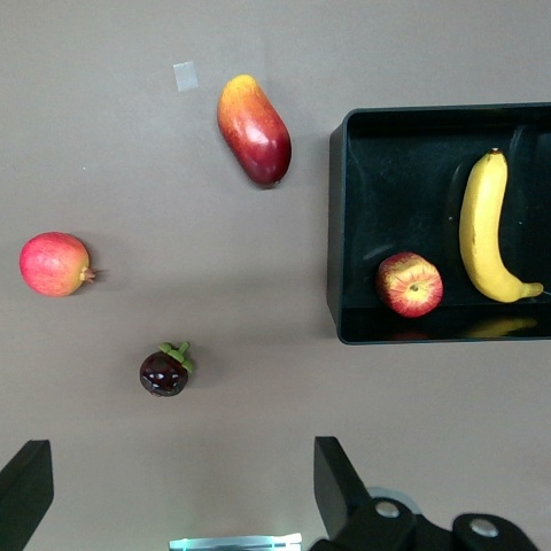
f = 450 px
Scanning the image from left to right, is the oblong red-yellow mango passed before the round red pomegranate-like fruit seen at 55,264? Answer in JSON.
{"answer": "no"}
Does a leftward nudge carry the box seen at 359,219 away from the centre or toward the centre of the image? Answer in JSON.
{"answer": "toward the centre"}
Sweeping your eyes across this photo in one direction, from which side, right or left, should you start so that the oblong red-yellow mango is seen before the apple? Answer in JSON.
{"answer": "left"}
